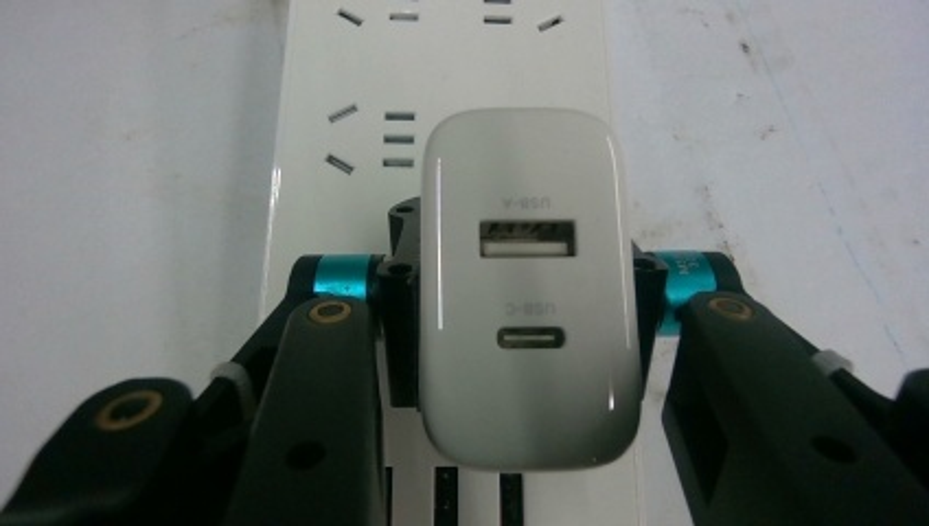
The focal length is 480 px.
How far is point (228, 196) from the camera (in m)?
0.144
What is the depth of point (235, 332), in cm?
13.6
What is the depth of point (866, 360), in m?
0.142
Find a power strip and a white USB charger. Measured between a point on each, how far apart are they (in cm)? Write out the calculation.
Power strip: pixel (439, 75), depth ≈ 12.4 cm
White USB charger: pixel (529, 290), depth ≈ 6.1 cm
Gap across the image ≈ 5.4 cm
Depth gap = 12.4 - 6.1 = 6.3 cm
Straight-line distance = √(gap across the image² + depth gap²) = √(5.4² + 6.3²) = 8.3 cm
